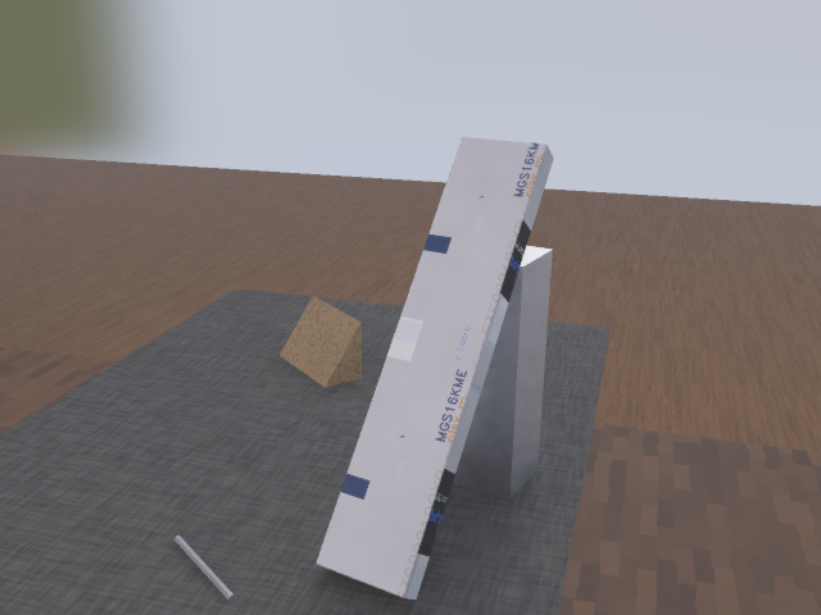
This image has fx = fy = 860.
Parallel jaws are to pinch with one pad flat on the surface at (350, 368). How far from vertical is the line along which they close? 90 degrees
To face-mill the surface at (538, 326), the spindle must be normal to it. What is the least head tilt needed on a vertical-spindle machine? 90 degrees
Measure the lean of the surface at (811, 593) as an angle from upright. 90 degrees
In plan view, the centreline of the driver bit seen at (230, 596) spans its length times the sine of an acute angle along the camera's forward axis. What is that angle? 52 degrees
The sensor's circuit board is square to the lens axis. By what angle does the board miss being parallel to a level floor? 71 degrees
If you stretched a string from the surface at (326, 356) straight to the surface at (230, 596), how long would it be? 0.27 m
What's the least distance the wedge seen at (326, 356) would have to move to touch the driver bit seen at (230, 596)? 0.21 m
